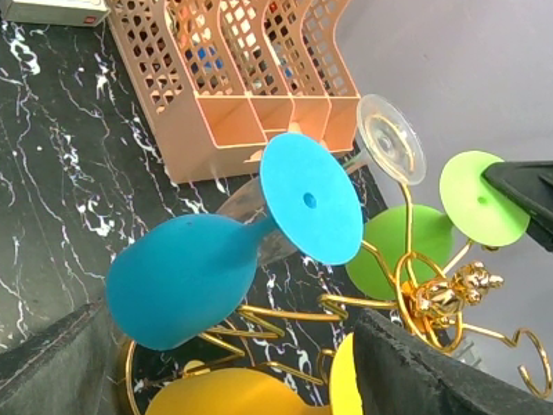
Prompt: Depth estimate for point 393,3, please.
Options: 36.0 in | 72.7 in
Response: 36.0 in

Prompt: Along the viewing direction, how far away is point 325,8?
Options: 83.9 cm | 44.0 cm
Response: 83.9 cm

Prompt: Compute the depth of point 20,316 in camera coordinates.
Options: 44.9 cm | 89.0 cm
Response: 44.9 cm

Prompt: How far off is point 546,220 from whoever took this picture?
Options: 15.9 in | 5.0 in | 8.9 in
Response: 15.9 in

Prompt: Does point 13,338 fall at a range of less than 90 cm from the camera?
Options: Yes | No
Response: Yes

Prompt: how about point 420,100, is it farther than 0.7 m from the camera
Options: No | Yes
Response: Yes

